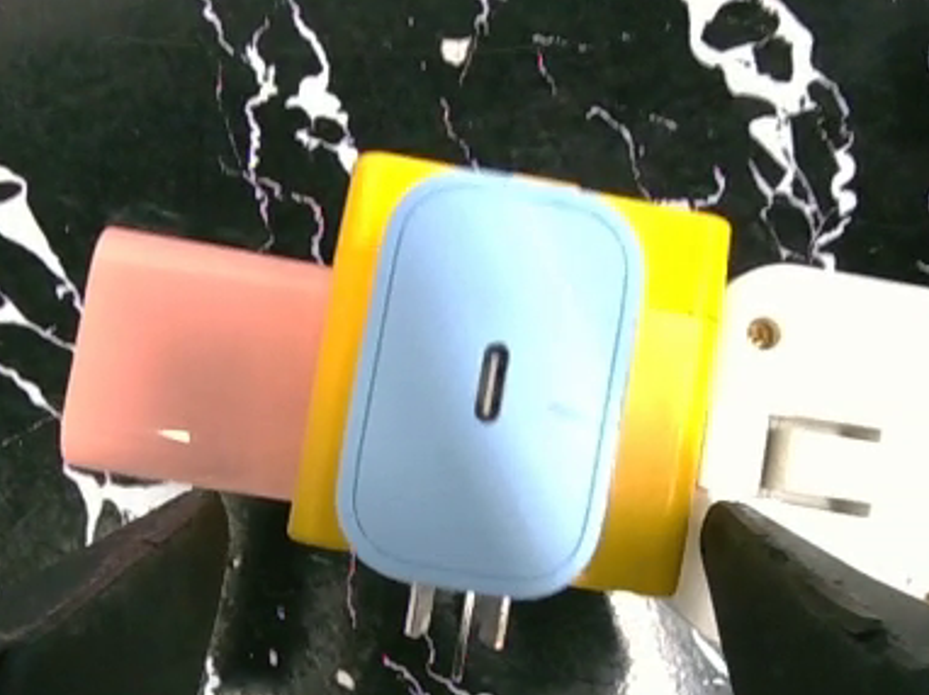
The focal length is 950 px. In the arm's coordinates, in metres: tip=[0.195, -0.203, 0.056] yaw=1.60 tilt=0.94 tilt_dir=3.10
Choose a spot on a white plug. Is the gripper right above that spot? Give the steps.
White plug: at (876, 428)
Spot straight below the gripper: (465, 532)
Offset right in the image ≈ 0.069 m
Offset up in the image ≈ 0.017 m
Image right, in the arm's axes = (cos(yaw), sin(yaw)) = (cos(1.60), sin(1.60)) = (-0.029, 1.000)
Image up, in the arm's axes = (-sin(yaw), cos(yaw)) = (-1.000, -0.029)
Move = offset right × image right + offset up × image up = 0.069 × (-0.029, 1.000) + 0.017 × (-1.000, -0.029) = (-0.019, 0.069) m
New position = tip + move = (0.195, -0.203) + (-0.019, 0.069) = (0.176, -0.134) m
Distance to move = √((-0.019)² + 0.069²) = 0.072 m
Lined up (within 0.02 m)? 0.072 ≥ 0.02, so no
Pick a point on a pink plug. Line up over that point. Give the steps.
Pink plug: at (186, 390)
Spot straight below the gripper: (465, 532)
Offset right in the image ≈ -0.046 m
Offset up in the image ≈ 0.022 m
Image right, in the arm's axes = (cos(yaw), sin(yaw)) = (cos(1.60), sin(1.60)) = (-0.029, 1.000)
Image up, in the arm's axes = (-sin(yaw), cos(yaw)) = (-1.000, -0.029)
Move = offset right × image right + offset up × image up = -0.046 × (-0.029, 1.000) + 0.022 × (-1.000, -0.029) = (-0.021, -0.047) m
New position = tip + move = (0.195, -0.203) + (-0.021, -0.047) = (0.174, -0.250) m
Distance to move = √((-0.021)² + (-0.047)²) = 0.051 m
Lined up already (within 0.02 m)? 0.051 ≥ 0.02, so no
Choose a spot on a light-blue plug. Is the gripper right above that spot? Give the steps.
Light-blue plug: at (487, 390)
Spot straight below the gripper: (465, 532)
Offset right in the image ≈ -0.003 m
Offset up in the image ≈ 0.017 m
Image right, in the arm's axes = (cos(yaw), sin(yaw)) = (cos(1.60), sin(1.60)) = (-0.029, 1.000)
Image up, in the arm's axes = (-sin(yaw), cos(yaw)) = (-1.000, -0.029)
Move = offset right × image right + offset up × image up = -0.003 × (-0.029, 1.000) + 0.017 × (-1.000, -0.029) = (-0.017, -0.003) m
New position = tip + move = (0.195, -0.203) + (-0.017, -0.003) = (0.178, -0.206) m
Distance to move = √((-0.017)² + (-0.003)²) = 0.017 m
Lined up (within 0.02 m)? 0.017 < 0.02, so yes
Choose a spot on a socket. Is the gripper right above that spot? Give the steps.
Socket: at (682, 404)
Spot straight below the gripper: (465, 532)
Offset right in the image ≈ 0.032 m
Offset up in the image ≈ 0.020 m
Image right, in the arm's axes = (cos(yaw), sin(yaw)) = (cos(1.60), sin(1.60)) = (-0.029, 1.000)
Image up, in the arm's axes = (-sin(yaw), cos(yaw)) = (-1.000, -0.029)
Move = offset right × image right + offset up × image up = 0.032 × (-0.029, 1.000) + 0.020 × (-1.000, -0.029) = (-0.021, 0.031) m
New position = tip + move = (0.195, -0.203) + (-0.021, 0.031) = (0.174, -0.172) m
Distance to move = √((-0.021)² + 0.031²) = 0.037 m
Lined up (within 0.02 m)? 0.037 ≥ 0.02, so no
